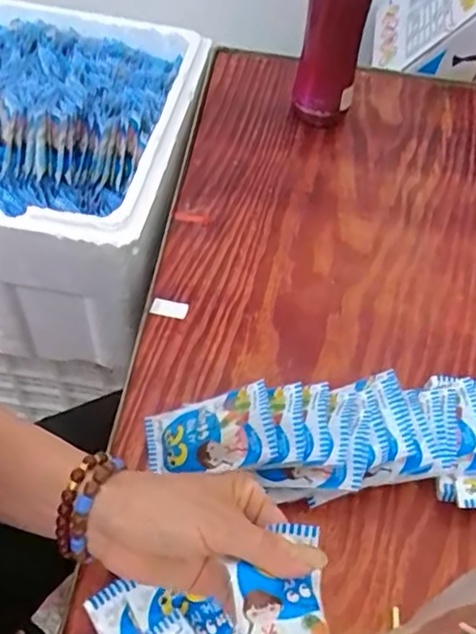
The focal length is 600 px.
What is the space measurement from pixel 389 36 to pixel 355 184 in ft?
1.16

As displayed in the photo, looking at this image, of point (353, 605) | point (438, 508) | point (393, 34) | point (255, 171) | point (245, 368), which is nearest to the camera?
point (353, 605)

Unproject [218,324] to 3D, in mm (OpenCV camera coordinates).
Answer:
(-18, 7, 552)

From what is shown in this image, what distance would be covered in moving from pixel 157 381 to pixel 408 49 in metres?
0.62

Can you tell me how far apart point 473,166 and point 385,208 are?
13.8 centimetres

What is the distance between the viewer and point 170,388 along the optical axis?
0.50 m

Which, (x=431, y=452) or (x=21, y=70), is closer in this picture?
(x=431, y=452)

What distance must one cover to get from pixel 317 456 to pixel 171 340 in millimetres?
177

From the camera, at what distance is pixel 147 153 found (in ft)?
2.22

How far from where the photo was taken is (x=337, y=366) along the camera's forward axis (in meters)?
0.53

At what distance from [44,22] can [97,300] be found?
436 mm

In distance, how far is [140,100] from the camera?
72.6 cm

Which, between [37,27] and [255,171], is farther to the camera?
[37,27]

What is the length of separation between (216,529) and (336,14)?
0.54 meters

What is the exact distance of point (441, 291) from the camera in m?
0.58

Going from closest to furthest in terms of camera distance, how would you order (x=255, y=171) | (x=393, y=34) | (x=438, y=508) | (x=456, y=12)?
1. (x=438, y=508)
2. (x=255, y=171)
3. (x=456, y=12)
4. (x=393, y=34)

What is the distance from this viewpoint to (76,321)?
0.67 m

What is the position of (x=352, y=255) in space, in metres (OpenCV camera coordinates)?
(0.115, -0.061, 0.610)

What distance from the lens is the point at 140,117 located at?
718mm

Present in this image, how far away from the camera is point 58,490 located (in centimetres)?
33.7

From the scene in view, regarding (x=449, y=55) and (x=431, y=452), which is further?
(x=449, y=55)

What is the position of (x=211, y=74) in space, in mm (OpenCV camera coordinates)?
(-33, -303, 780)

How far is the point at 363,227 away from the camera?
0.64 metres
